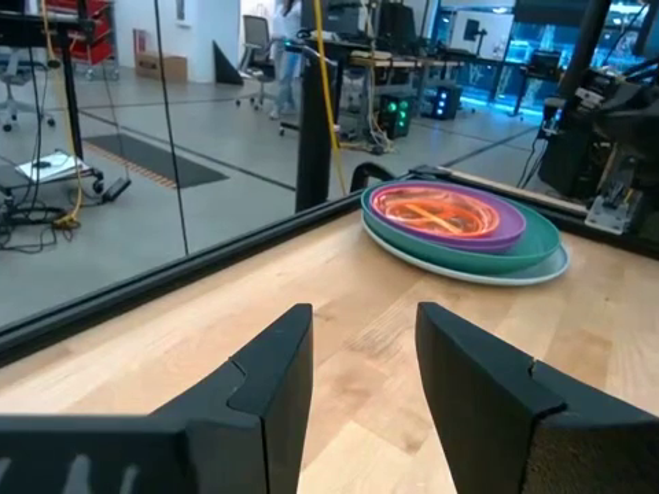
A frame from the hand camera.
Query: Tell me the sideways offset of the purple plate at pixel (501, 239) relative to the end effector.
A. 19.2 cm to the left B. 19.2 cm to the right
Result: B
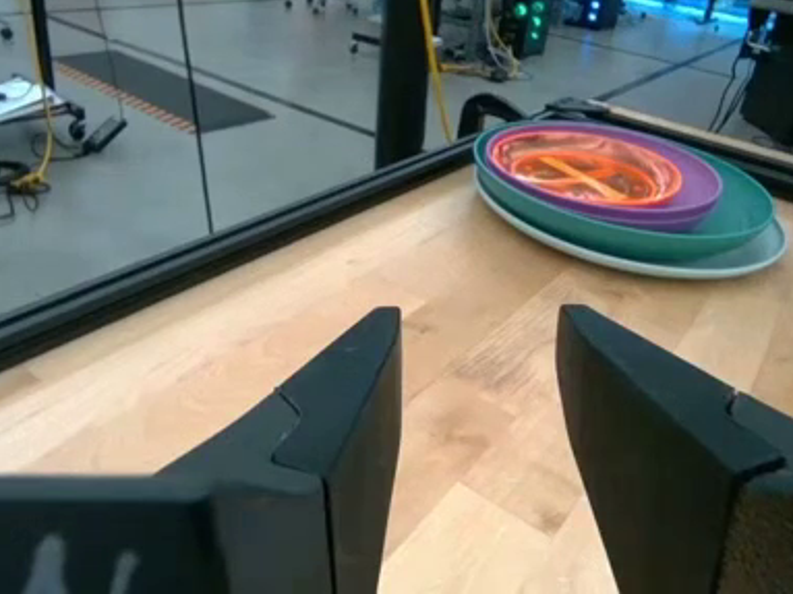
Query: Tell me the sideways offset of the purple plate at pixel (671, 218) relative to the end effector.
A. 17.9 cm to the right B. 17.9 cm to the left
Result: A
